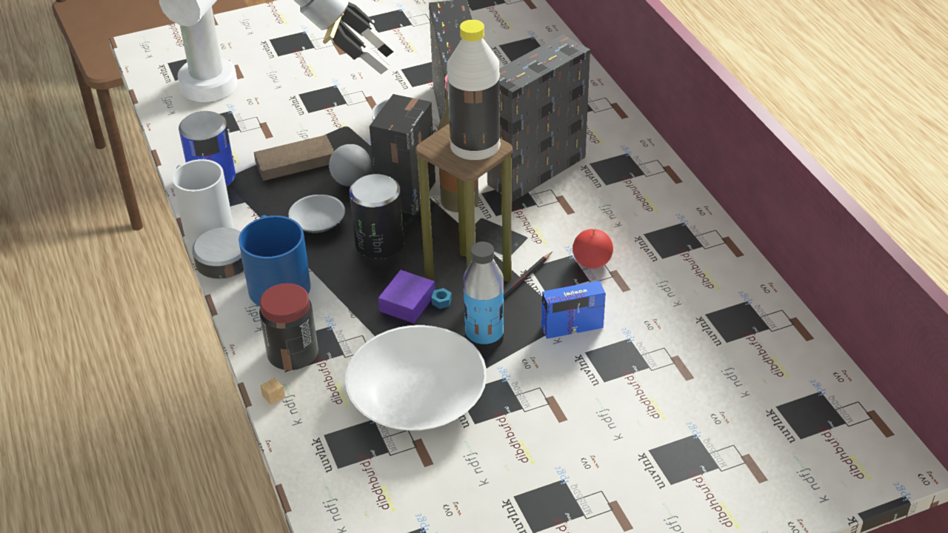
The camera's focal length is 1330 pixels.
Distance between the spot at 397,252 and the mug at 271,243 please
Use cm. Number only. 19
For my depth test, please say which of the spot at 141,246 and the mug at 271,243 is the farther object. spot at 141,246
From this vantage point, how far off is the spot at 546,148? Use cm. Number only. 207
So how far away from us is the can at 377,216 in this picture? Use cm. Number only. 193
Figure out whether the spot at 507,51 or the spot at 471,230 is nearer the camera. spot at 471,230
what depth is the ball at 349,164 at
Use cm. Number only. 207
